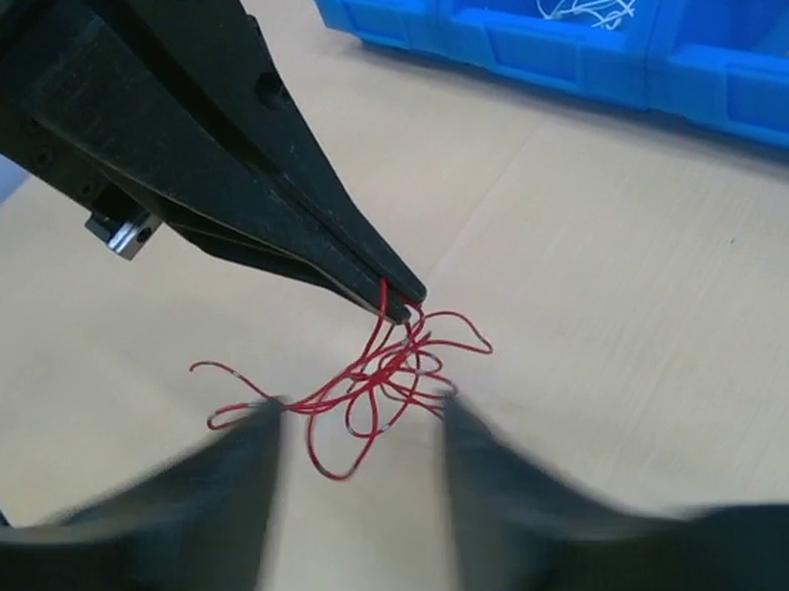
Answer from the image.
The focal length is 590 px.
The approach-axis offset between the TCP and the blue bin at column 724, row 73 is 18.9 cm.
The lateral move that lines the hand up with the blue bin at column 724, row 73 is 16.9 cm to the right.
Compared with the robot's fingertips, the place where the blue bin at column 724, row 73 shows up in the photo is higher.
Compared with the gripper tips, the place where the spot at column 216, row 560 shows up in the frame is lower.
